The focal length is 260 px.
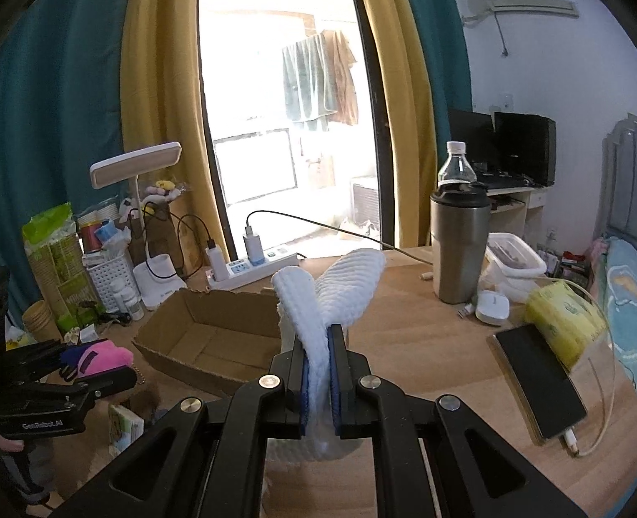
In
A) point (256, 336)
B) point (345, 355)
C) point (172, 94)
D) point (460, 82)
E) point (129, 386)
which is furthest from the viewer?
point (460, 82)

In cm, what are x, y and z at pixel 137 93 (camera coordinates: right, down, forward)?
(-45.1, -41.9, 42.1)

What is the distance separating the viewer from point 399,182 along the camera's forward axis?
926 millimetres

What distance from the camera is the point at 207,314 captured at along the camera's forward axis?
0.360 meters

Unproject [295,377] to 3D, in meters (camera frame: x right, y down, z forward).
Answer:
(-0.008, 0.040, 0.079)

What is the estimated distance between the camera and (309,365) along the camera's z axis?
92mm

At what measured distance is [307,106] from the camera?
151.8cm

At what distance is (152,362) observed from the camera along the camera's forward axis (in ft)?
0.876

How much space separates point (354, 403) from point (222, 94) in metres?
2.054

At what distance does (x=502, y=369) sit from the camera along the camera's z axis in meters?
0.219

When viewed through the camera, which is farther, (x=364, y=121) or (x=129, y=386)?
(x=364, y=121)

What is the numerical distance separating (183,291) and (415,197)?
34.72 inches

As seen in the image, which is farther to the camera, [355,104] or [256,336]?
[355,104]

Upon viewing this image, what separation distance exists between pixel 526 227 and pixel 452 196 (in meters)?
1.609

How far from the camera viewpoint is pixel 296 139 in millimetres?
1735

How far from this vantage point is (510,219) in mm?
1128

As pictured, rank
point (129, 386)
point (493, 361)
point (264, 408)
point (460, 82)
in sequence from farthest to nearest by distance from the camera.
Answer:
1. point (460, 82)
2. point (493, 361)
3. point (129, 386)
4. point (264, 408)

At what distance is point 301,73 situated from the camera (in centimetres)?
141.4

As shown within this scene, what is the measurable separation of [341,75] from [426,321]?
5.345 ft

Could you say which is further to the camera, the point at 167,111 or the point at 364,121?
the point at 364,121

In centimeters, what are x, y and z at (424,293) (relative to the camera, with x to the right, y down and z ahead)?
(16.8, 5.4, 38.0)

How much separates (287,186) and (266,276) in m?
1.645

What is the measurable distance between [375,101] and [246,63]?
3.603ft
